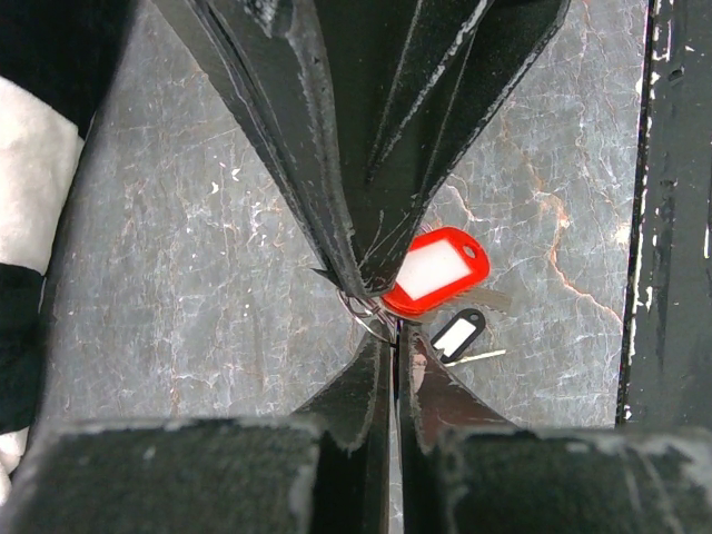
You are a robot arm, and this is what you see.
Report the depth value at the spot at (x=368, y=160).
About 9.2 cm.
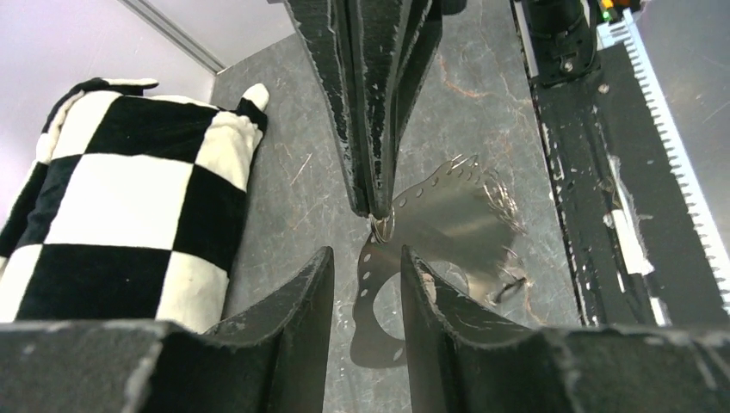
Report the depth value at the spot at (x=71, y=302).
About 46.2 cm.
